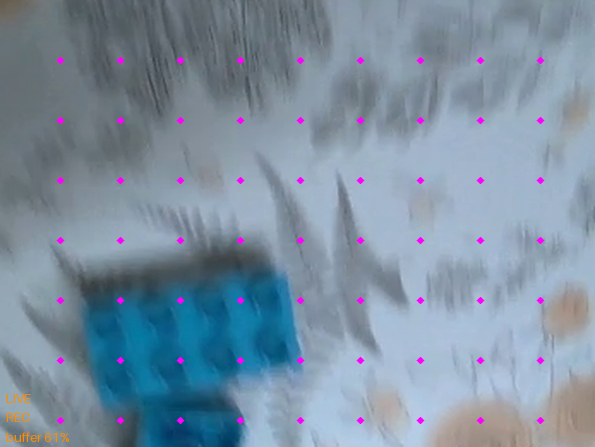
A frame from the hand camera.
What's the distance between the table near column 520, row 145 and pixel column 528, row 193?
17 mm
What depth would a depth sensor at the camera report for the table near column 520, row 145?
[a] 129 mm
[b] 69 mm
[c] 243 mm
[c] 243 mm
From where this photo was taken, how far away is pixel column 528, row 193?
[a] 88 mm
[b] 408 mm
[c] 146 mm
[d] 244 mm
[d] 244 mm
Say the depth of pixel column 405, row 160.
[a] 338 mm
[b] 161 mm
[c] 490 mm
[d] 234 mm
[d] 234 mm
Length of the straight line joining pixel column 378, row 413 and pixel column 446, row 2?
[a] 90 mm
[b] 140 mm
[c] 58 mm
[b] 140 mm
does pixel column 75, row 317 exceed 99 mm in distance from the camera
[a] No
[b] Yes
[b] Yes
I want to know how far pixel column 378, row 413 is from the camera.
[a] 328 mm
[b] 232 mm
[b] 232 mm
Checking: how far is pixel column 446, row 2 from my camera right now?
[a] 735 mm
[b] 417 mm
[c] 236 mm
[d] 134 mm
[c] 236 mm
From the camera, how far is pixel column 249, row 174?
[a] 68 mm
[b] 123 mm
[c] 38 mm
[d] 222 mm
[d] 222 mm
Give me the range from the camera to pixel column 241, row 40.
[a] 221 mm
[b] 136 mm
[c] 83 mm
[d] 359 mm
[a] 221 mm
